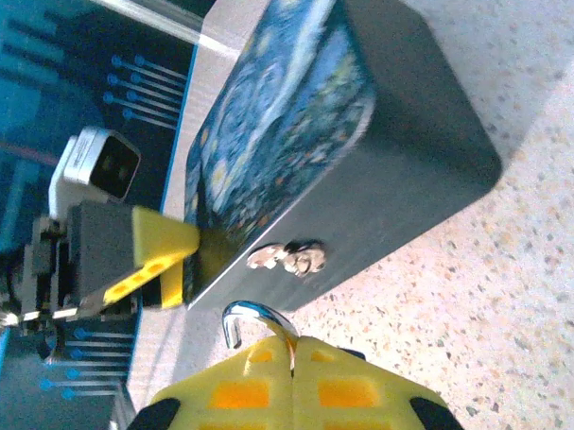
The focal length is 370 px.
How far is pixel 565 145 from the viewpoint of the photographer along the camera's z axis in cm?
13.0

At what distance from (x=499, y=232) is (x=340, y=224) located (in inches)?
2.44

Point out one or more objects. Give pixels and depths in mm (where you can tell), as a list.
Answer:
- starry-print box (296, 112): 148 mm
- small metal hasp (288, 258): 167 mm
- padlock (255, 319)

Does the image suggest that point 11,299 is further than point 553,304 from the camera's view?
Yes

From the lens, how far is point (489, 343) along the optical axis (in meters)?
0.14

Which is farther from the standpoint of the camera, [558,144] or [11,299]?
[11,299]

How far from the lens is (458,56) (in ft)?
0.59

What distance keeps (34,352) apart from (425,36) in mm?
767

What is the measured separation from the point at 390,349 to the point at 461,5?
0.17m

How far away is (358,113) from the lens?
11.3cm

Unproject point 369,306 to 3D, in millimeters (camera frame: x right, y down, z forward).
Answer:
(43, 48, 194)

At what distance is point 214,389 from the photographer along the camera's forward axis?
0.07m

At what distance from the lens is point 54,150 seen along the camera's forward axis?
2.183 ft

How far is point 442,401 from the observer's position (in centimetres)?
6.2

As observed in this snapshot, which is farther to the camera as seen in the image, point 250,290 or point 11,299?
point 11,299

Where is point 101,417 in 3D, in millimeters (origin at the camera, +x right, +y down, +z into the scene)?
(-356, 388, 698)

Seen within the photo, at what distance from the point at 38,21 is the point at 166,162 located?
1.056 ft

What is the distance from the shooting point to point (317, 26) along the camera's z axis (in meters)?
0.15
